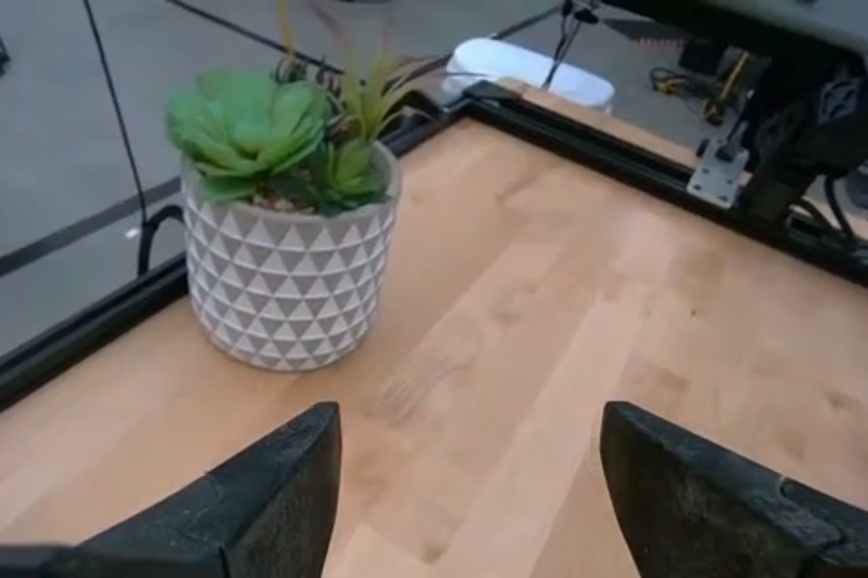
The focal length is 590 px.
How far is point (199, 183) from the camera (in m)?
0.318
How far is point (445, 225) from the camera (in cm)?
56.2
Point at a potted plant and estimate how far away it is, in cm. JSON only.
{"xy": [289, 165], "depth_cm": 31.4}
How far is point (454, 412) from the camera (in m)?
0.399
